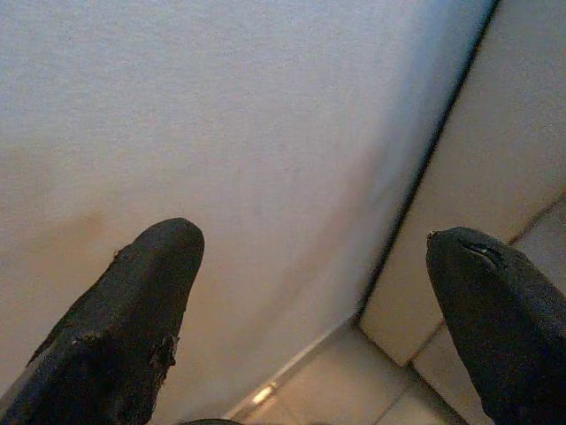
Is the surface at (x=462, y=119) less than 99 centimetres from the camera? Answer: yes
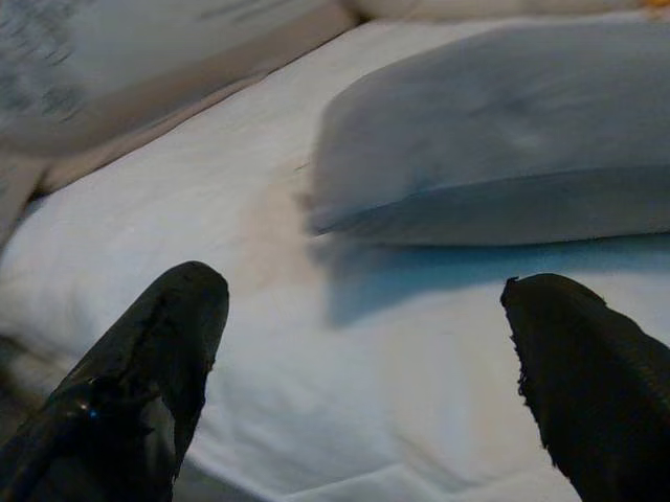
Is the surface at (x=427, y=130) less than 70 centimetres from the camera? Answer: yes
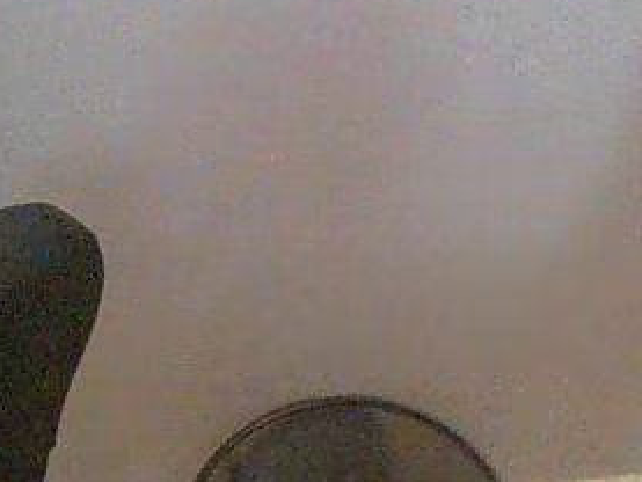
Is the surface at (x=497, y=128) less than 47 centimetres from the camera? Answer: no
